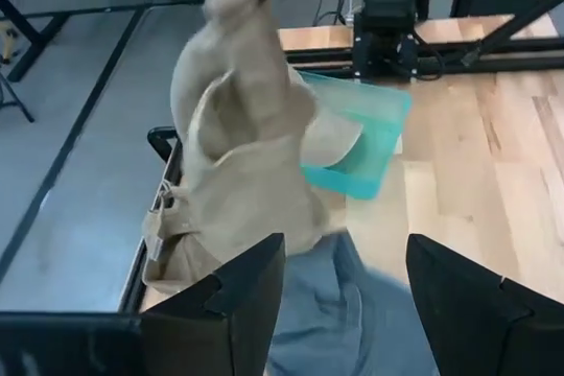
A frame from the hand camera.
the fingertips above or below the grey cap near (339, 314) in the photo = above
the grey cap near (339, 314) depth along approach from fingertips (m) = 0.21
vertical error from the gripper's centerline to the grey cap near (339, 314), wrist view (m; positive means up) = -0.20
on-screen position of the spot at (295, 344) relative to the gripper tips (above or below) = below
